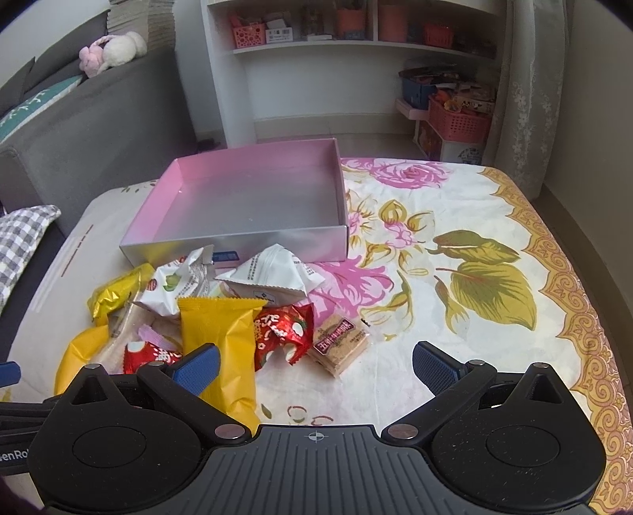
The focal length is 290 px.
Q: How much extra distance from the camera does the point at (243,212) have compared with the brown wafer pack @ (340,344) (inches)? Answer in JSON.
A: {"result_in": 5.7}
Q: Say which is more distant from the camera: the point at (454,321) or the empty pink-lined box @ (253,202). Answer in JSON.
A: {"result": "empty pink-lined box @ (253,202)"}
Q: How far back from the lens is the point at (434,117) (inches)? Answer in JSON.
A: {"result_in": 34.7}
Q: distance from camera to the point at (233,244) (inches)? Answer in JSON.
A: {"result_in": 11.0}
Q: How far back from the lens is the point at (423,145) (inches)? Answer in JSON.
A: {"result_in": 42.1}
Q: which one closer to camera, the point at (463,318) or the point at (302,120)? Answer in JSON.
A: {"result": "point at (463,318)"}
